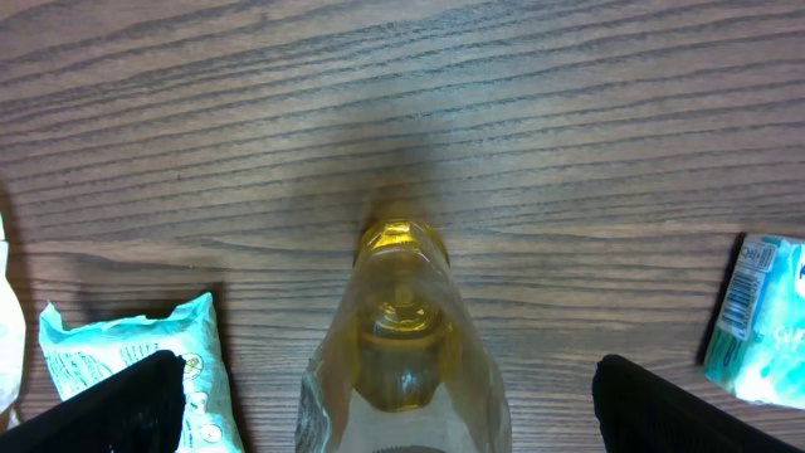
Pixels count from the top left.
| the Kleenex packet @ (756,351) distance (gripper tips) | 18.5 centimeters |
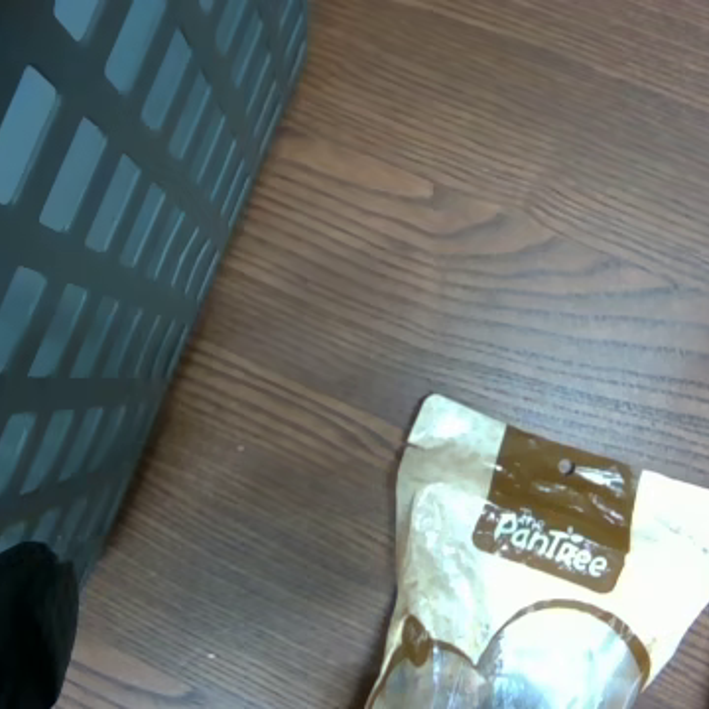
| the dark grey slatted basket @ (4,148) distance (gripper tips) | 10.6 centimeters |
